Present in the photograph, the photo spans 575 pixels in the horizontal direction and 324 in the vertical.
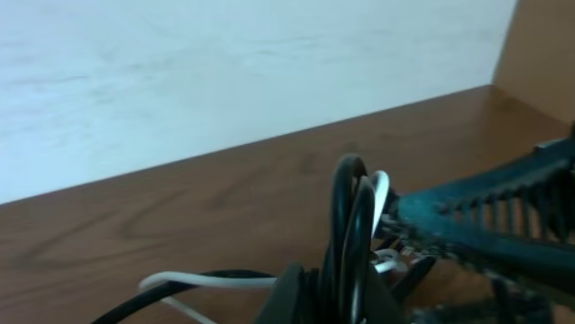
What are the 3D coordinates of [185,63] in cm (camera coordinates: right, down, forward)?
(-12.3, -12.1, 50.6)

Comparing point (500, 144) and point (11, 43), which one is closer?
point (11, 43)

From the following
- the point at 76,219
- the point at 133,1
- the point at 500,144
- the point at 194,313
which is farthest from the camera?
the point at 500,144

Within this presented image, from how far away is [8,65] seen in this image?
1.383 ft

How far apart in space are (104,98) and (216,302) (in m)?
0.263

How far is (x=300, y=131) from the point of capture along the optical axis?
657 mm

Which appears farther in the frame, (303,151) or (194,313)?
(303,151)

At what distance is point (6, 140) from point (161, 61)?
0.586 ft

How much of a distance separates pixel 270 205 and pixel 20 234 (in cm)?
26.4

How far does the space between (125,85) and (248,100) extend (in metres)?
0.161

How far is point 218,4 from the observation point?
19.14 inches

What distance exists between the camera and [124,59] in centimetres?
47.0

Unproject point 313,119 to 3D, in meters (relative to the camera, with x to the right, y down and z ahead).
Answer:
(0.043, -0.070, 0.662)

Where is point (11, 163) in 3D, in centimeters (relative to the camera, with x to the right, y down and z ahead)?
(-29.7, 0.1, 47.3)

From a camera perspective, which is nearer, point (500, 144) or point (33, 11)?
point (33, 11)

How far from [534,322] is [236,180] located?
410 mm

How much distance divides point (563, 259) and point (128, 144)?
50.4cm

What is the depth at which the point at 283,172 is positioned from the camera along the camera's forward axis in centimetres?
57.1

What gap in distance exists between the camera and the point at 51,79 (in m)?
0.446

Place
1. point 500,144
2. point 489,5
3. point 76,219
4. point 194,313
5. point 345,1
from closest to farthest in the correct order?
point 194,313
point 76,219
point 345,1
point 500,144
point 489,5

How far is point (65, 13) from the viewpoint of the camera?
1.376ft

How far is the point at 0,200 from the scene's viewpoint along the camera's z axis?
0.490 metres

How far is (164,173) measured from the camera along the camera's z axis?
0.553m
